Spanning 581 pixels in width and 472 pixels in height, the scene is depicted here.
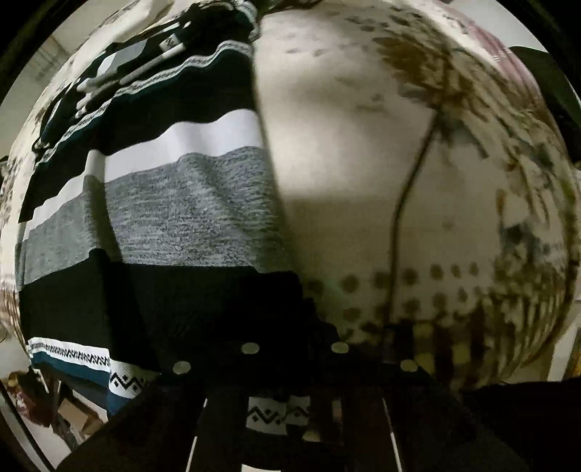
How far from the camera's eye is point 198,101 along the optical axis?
13.4 centimetres

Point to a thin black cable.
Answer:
(406, 189)

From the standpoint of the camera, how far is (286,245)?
4.88 inches

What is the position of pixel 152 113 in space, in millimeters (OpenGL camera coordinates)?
(-116, 109, -133)

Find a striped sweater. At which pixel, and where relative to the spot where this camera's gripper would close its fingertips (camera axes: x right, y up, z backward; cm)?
(189, 217), offset (-6.1, 5.1, 0.8)

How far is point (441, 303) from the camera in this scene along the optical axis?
0.11 m

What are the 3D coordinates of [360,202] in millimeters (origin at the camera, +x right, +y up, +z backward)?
(40, 25, -126)

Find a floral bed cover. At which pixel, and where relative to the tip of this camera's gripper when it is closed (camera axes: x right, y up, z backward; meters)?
[363,145], offset (0.048, 0.101, -0.002)

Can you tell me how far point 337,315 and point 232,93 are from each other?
17.1 cm

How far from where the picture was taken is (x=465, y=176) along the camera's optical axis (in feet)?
0.41

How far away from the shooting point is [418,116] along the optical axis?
13.6 cm

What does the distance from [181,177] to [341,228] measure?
10.4 centimetres

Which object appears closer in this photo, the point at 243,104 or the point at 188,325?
the point at 188,325

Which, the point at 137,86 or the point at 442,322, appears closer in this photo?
the point at 442,322

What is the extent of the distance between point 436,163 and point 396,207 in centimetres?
5.4

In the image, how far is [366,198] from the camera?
4.99 inches

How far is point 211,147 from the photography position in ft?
0.42

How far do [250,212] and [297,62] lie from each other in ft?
0.49

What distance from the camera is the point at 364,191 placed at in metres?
0.13
